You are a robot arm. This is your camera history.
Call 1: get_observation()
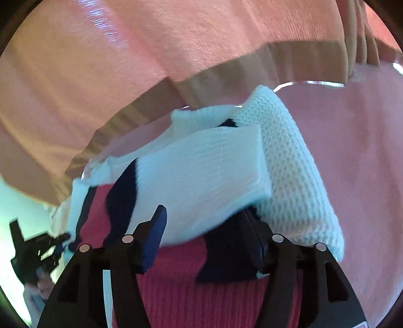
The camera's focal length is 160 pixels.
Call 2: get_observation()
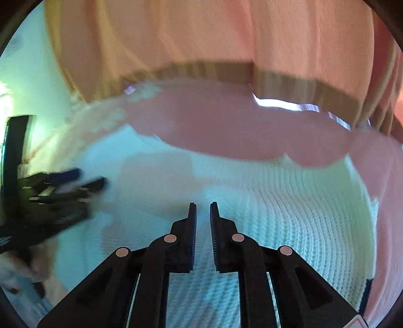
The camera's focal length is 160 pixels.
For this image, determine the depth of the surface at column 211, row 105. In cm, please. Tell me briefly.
That's 30.4cm.
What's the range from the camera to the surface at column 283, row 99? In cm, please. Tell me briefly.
That's 28.4cm.
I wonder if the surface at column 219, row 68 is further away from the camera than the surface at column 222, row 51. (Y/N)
Y.
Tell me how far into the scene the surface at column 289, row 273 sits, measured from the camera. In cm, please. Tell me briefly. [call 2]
I'd say 5.0cm.
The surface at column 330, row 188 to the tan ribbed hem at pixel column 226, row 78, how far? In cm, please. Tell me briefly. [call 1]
Approximately 17.0cm.
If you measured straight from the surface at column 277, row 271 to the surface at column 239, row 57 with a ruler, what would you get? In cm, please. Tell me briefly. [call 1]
Approximately 20.5cm.
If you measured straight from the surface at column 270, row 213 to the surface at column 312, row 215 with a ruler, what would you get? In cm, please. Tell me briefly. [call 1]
Close to 3.3cm.
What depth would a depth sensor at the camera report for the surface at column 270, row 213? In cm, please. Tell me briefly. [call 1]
The surface at column 270, row 213 sits about 10.4cm away.
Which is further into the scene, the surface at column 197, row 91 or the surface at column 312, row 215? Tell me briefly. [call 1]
The surface at column 197, row 91 is farther.
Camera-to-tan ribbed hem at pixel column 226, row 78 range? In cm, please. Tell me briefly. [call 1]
Maybe 17.1cm.
